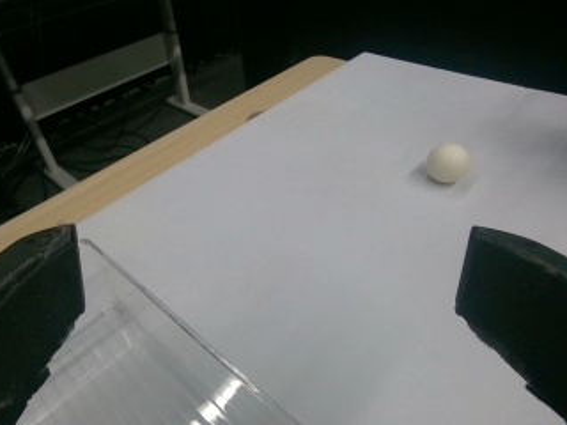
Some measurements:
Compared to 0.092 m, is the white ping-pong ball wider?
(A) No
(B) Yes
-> A
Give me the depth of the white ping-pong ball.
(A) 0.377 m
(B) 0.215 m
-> A
